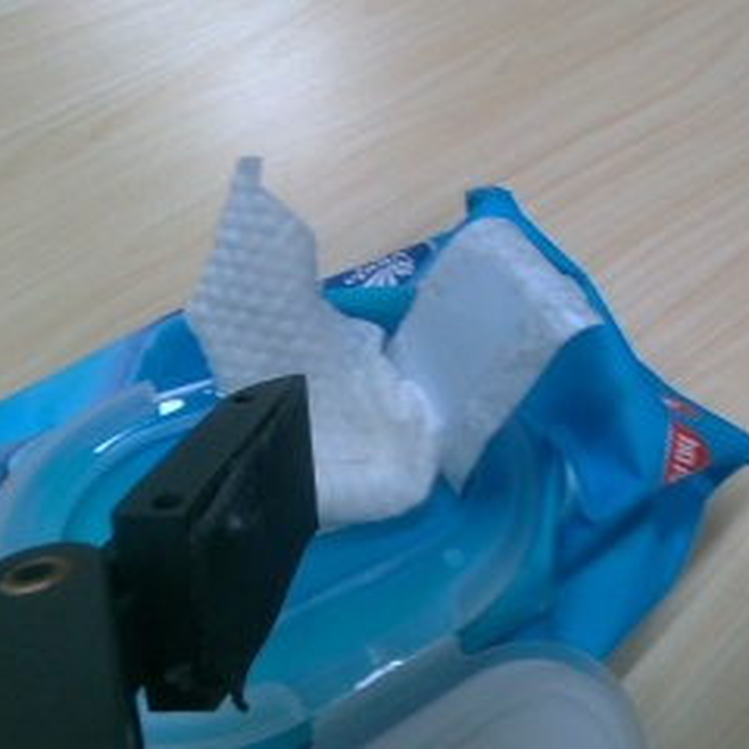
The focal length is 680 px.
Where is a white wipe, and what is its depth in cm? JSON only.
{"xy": [269, 329], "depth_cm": 12.3}
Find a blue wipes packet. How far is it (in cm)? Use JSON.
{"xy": [535, 557], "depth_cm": 12.6}
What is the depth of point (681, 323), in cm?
22.9
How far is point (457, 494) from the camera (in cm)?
12.9
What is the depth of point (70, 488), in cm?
12.3
